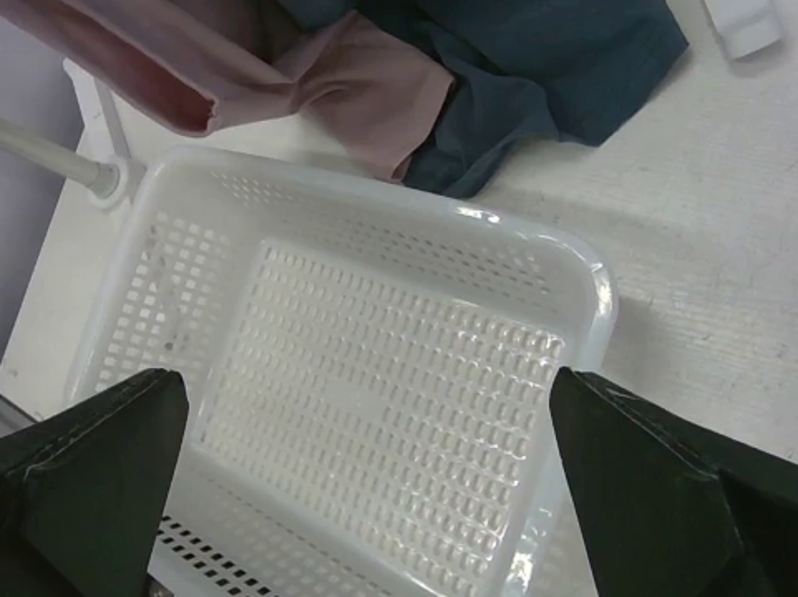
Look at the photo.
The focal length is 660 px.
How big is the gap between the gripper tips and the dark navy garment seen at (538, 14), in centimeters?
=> 35.7 cm
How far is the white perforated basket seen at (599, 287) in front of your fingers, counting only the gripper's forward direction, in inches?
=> 4.3 in
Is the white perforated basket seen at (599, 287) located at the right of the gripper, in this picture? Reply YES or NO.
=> YES
